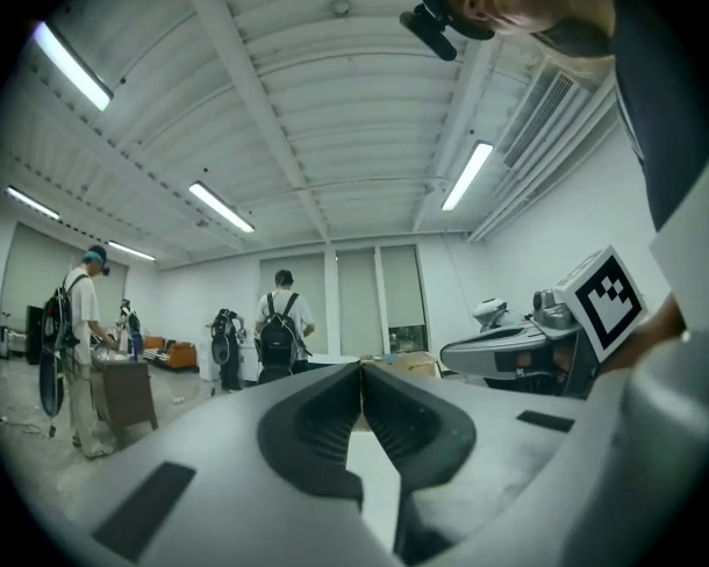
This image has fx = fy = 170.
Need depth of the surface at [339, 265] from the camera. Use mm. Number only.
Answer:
3722
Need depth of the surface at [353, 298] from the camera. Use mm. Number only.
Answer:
3562
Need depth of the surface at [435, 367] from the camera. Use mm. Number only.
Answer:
1683
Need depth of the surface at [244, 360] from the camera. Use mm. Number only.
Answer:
2766
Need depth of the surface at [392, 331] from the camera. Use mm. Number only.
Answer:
3387
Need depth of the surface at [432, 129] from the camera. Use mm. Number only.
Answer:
1396
